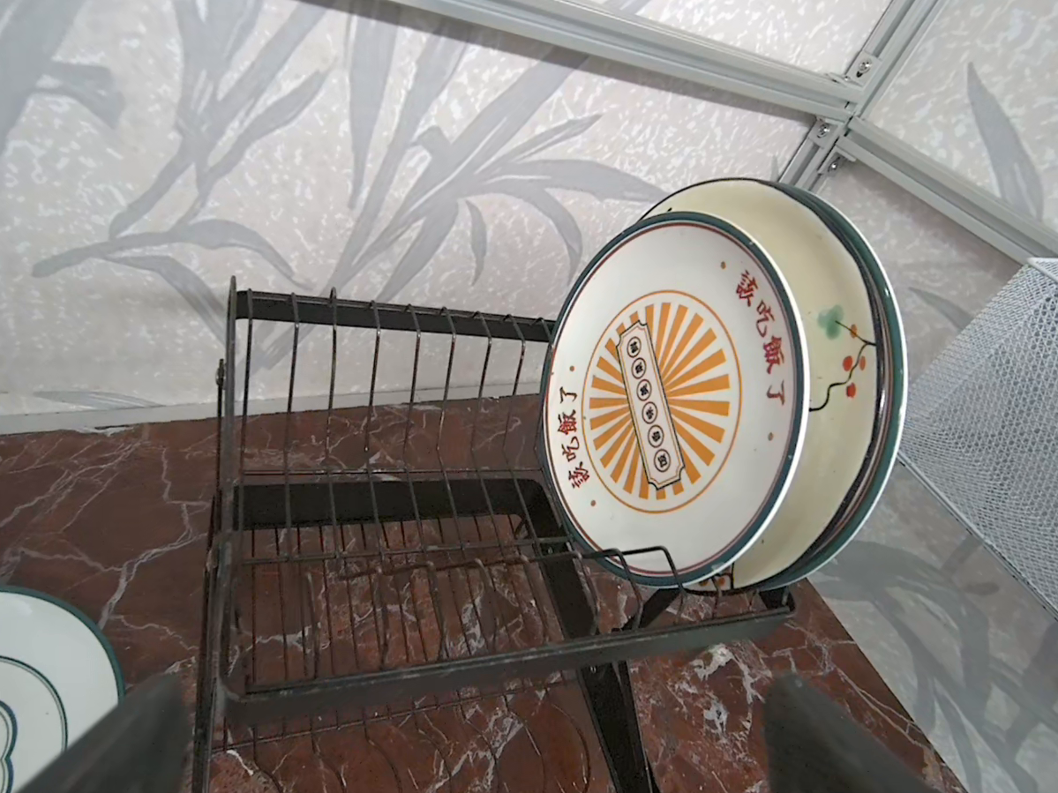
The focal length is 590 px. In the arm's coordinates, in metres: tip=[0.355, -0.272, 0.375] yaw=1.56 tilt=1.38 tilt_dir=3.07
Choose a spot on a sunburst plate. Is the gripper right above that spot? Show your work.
Sunburst plate: pixel (664, 411)
Spot straight below the gripper: below the image
Gap right in the image ≈ 0.133 m
Gap up in the image ≈ 0.192 m
Image right, in the arm's axes = (cos(yaw), sin(yaw)) = (cos(1.56), sin(1.56)) = (0.011, 1.000)
Image up, in the arm's axes = (-sin(yaw), cos(yaw)) = (-1.000, 0.011)
Move = gap right · image right + gap up · image up = 0.133 · (0.011, 1.000) + 0.192 · (-1.000, 0.011) = (-0.191, 0.135) m
Goal = tip + move = (0.355, -0.272) + (-0.191, 0.135) = (0.164, -0.137) m
Length of the move = √((-0.191)² + 0.135²) = 0.234 m
Lined up (within 0.02 m)? 0.234 ≥ 0.02, so no
